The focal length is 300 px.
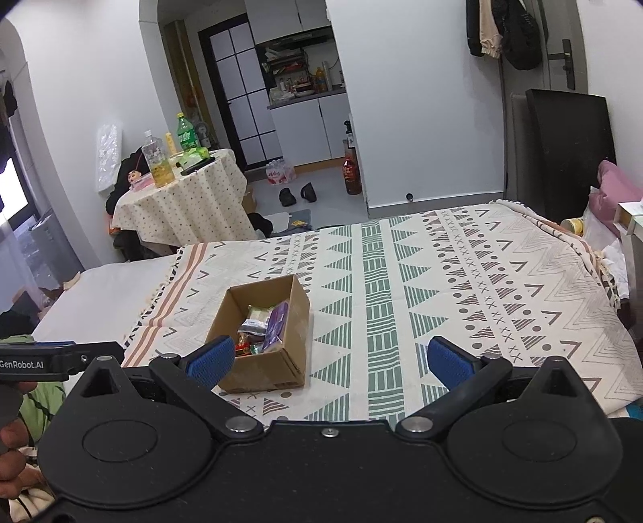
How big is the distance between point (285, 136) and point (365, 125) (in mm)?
1444

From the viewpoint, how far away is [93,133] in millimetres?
1372

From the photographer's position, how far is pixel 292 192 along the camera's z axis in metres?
2.57

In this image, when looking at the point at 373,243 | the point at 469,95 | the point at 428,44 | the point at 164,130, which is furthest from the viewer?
the point at 164,130

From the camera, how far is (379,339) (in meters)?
0.52

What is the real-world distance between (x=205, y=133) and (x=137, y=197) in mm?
2401

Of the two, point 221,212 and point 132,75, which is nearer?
point 221,212

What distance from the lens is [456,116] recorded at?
1.47 m

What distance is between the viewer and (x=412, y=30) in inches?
47.19

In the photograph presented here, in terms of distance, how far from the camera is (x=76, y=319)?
2.665 feet

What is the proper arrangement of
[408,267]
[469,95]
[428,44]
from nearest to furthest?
[408,267] < [428,44] < [469,95]

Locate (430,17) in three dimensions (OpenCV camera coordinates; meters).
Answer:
(0.540, -1.320, 1.131)

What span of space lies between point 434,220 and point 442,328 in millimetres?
399

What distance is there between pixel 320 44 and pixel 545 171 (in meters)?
2.90

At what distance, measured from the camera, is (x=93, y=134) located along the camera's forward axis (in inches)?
54.18

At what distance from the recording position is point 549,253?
53.8cm

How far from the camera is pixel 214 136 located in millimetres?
3161

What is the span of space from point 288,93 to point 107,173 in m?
1.89

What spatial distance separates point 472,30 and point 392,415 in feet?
5.39

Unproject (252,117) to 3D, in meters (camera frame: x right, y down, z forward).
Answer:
(-0.900, -1.706, 3.114)

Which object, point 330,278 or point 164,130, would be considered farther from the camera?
point 164,130

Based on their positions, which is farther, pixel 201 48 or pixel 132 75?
pixel 201 48

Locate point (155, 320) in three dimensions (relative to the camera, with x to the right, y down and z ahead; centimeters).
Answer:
(-48.4, 15.3, 72.4)
